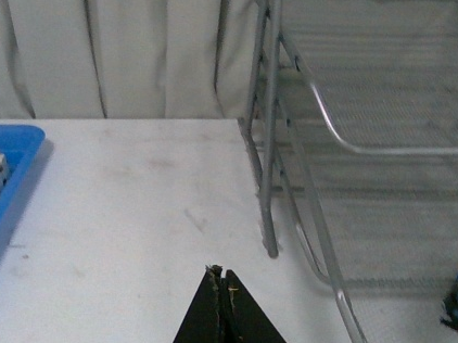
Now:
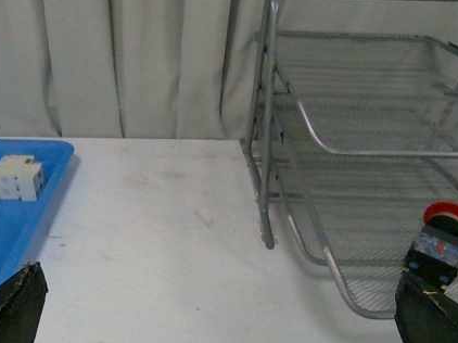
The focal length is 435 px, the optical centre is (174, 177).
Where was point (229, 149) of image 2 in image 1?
[226, 130]
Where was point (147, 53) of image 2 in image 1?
[127, 20]
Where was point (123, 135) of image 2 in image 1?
[104, 115]
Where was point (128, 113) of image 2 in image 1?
[109, 90]
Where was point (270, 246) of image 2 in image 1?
[274, 255]
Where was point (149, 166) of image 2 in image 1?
[132, 153]
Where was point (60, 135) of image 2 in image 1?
[33, 116]
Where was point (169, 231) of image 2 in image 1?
[153, 236]
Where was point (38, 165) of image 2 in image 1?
[0, 157]
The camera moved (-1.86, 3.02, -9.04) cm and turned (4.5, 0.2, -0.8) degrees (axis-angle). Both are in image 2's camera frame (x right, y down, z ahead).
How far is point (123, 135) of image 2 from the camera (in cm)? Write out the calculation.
Same point in image 1: (104, 115)
Lens distortion: small
Without the rotation = (104, 115) rotated by (-4.5, -0.2, 0.8) degrees = (104, 149)
Parallax in x = 104 - 123 = -19 px
Pixels from centre = 104 - 174 = -70 px
Depth = (focal length × move right - pixels from centre × move ahead) / parallax = (435 × (-1.86) - (-70) × (-9.04)) / (-19) = (-809.1 - 632.8) / (-19) = -1441.9 / (-19) = 75.9 cm
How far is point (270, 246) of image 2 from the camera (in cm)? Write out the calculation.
Same point in image 1: (274, 255)
Lens distortion: small
Without the rotation = (274, 255) rotated by (-4.5, -0.2, 0.8) degrees = (273, 292)
Parallax in y = 292 - 246 = 46 px
Pixels from centre = 292 - 177 = 115 px
Depth = (focal length × move down - pixels from centre × move ahead) / parallax = (435 × 3.02 - 115 × (-9.04)) / 46 = (1313.7 - (-1039.6)) / 46 = 2353.3 / 46 = 51.2 cm
